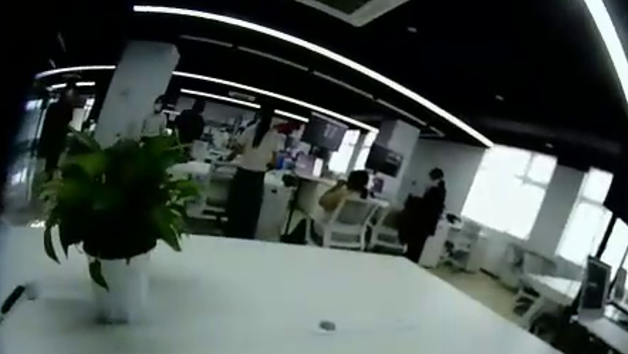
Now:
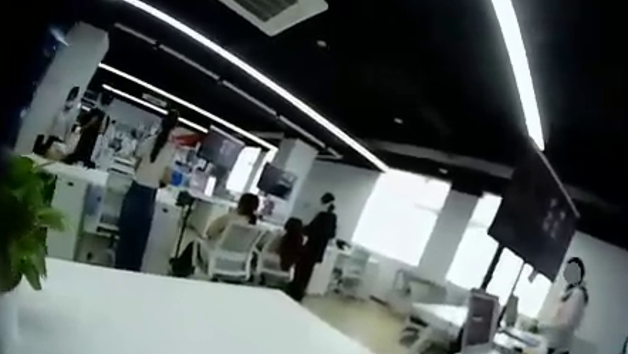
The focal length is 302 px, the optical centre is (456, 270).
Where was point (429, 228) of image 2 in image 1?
[538, 202]
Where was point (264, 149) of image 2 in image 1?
[364, 131]
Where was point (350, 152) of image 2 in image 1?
[453, 130]
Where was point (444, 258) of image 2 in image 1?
[553, 232]
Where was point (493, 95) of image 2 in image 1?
[590, 71]
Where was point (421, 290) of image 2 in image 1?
[533, 262]
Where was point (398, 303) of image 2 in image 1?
[509, 276]
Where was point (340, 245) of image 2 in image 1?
[450, 219]
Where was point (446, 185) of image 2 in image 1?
[553, 160]
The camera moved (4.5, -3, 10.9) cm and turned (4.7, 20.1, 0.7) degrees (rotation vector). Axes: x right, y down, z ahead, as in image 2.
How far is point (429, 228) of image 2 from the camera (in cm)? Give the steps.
Same point in image 1: (538, 202)
Lens distortion: small
Corrected for the turn = (538, 202) rotated by (-4.7, -20.1, -0.7) degrees = (429, 229)
Shift in y = 229 - 228 = 1 px, too small to triangulate
Estimated depth ≈ 474.7 cm
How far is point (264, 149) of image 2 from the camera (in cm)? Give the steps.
Same point in image 1: (364, 131)
Lens distortion: too large to triangulate
Estimated depth ≈ 473.0 cm
